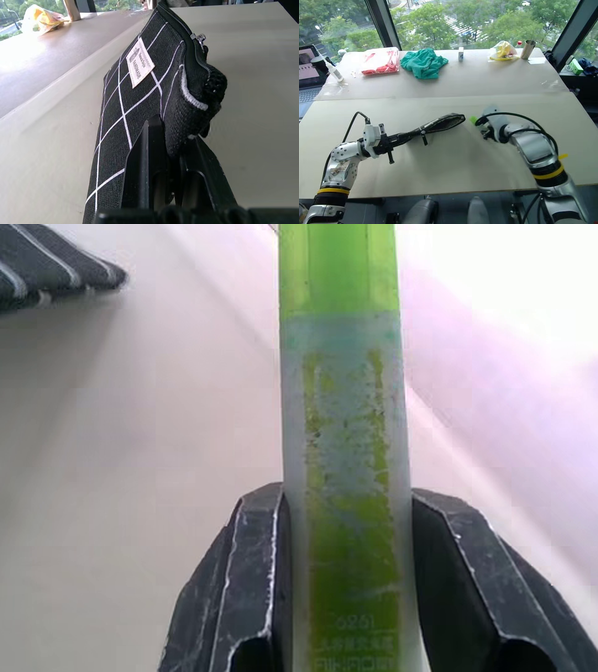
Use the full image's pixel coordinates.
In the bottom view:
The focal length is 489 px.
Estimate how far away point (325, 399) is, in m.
0.088
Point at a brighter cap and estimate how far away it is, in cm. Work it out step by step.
Pixel: (336, 237)
Opposite edges: (279, 244), (392, 238)
Size in the image = sqrt((392 - 279)^2 + (244 - 238)^2) = 113 px
True size ≈ 2.2 cm
Distance = focal length * true size / size in the image = 489 * 2.2 / 113 = 9.5 cm
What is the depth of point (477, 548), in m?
0.070
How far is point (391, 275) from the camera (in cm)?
9.3
